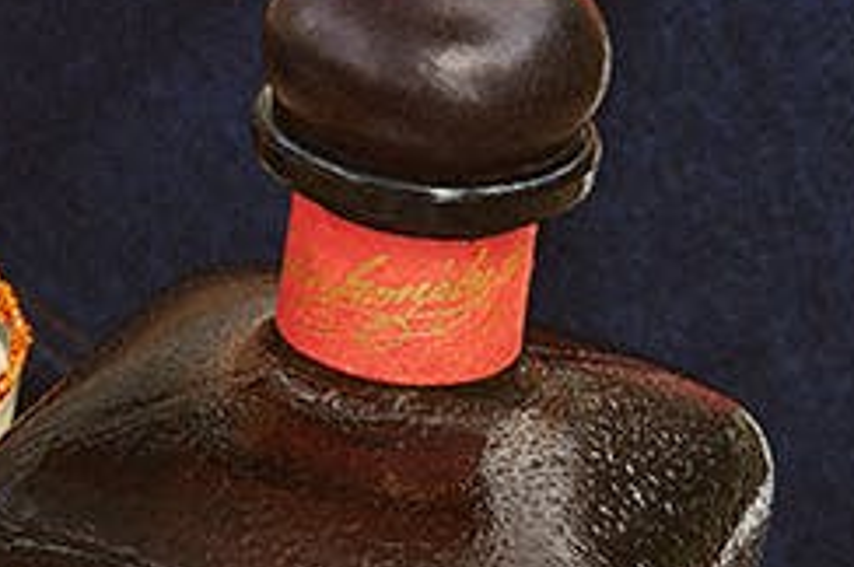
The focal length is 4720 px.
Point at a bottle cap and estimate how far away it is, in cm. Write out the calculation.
Position in the image: (432, 78)
Edges: (264, 50), (596, 103)
Size in the image = sqrt((596 - 264)**2 + (103 - 50)**2) = 336 px
Real size ~ 4.4 cm
Depth = focal length * real size / size in the image = 4720 * 4.4 / 336 = 61.8 cm
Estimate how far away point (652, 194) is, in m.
0.876
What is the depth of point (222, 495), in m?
0.634
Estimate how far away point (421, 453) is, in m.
0.633
